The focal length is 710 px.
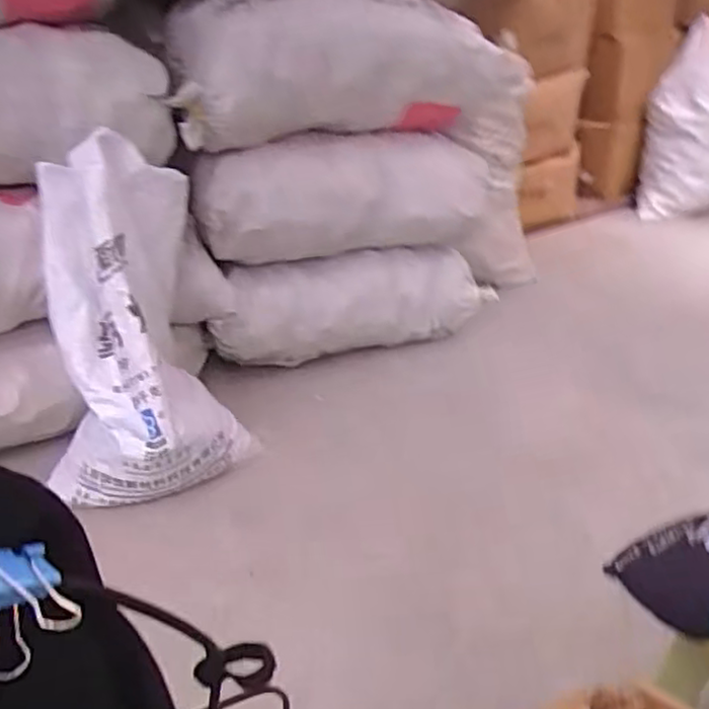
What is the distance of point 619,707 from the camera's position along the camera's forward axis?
76.8 centimetres

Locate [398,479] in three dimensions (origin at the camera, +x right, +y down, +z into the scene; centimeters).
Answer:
(11.7, 33.2, 188.1)

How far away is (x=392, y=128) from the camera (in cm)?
223.4

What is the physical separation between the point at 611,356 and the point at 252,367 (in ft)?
3.908

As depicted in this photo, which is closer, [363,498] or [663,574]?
[663,574]

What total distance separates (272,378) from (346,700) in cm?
117.7

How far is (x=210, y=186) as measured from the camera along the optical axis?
6.141ft

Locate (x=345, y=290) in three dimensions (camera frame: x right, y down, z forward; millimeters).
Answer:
(-28, -206, 2262)

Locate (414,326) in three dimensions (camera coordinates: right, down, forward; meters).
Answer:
(0.201, -0.093, 2.364)

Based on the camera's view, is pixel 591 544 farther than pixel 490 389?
No

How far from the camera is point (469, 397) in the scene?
2293mm

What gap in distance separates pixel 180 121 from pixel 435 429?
3.826ft

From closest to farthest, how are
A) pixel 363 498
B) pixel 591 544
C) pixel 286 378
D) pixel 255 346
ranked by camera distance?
pixel 591 544 → pixel 363 498 → pixel 255 346 → pixel 286 378

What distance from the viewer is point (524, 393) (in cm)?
226.9

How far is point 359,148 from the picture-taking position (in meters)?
2.097

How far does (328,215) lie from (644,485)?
1085 millimetres

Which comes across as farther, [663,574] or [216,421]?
[216,421]

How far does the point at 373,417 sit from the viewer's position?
226.8cm

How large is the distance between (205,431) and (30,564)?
147.5 centimetres

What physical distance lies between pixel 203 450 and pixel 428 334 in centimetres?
99.4

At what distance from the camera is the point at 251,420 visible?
2.118m

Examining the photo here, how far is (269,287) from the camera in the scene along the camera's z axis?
209.1 cm

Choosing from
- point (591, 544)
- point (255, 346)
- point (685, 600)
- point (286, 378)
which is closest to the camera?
point (685, 600)
